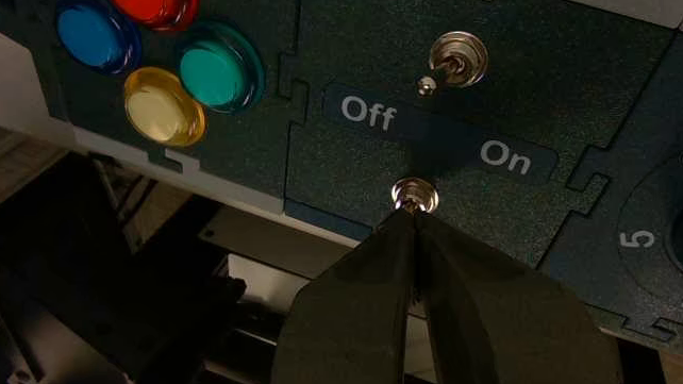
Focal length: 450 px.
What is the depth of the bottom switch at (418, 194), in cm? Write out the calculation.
Real span ≈ 1.7 cm
Opposite edges: (390, 191), (438, 197)
Apparent span = √((438 - 390)² + (197 - 191)²) = 48 px
Depth = focal length × real span / apparent span = 450 × 1.7 / 48 = 15.9 cm
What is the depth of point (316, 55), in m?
0.145
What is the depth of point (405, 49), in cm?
13.6
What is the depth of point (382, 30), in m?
0.135
